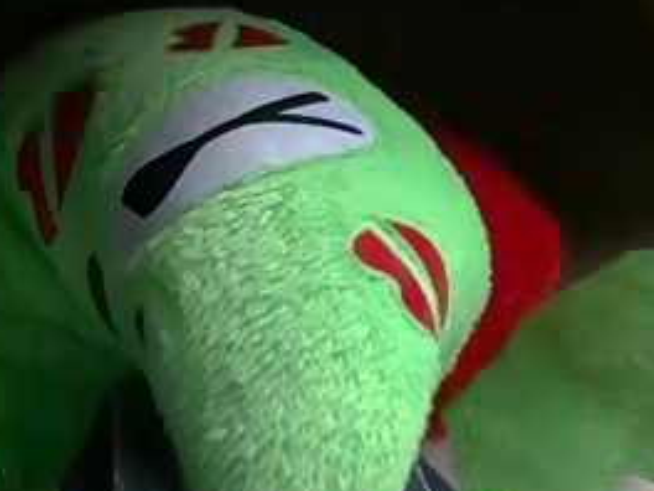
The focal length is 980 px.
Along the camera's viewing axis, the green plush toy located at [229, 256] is 7 cm out.
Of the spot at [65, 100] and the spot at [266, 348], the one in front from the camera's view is the spot at [266, 348].
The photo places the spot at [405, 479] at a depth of 7 cm.
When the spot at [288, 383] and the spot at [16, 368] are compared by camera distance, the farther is the spot at [16, 368].
